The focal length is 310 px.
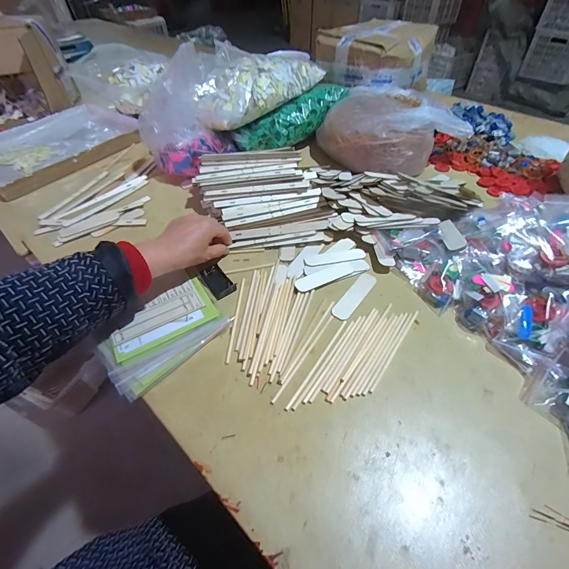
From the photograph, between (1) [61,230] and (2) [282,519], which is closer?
(2) [282,519]

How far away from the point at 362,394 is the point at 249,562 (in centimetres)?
29.0

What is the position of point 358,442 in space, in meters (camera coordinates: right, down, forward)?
(0.082, 0.174, 0.347)

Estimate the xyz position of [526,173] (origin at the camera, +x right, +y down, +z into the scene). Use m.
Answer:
(0.521, -0.240, 0.678)

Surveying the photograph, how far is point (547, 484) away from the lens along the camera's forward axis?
0.312 m

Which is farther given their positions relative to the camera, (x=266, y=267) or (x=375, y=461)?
(x=266, y=267)

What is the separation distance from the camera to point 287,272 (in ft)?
1.675

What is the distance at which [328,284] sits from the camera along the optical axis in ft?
1.626

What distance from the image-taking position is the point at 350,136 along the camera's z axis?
65.8 centimetres

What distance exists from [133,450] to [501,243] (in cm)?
107.7

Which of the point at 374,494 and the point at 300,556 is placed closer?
the point at 300,556

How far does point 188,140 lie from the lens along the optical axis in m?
0.622

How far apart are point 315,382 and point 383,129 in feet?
1.735

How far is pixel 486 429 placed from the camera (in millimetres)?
351

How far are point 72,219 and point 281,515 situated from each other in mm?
600

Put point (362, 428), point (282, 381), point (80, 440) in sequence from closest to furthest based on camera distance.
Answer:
point (362, 428) < point (282, 381) < point (80, 440)

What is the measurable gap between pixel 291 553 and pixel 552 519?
0.807 ft

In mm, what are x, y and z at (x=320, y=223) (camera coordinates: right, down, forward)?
(65, -110, 567)

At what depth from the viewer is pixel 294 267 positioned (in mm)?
520

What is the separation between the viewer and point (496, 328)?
420mm

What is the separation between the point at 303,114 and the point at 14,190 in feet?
2.151

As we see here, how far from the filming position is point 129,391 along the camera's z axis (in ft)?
1.237

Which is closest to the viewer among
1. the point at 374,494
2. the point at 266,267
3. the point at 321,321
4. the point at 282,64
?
the point at 374,494
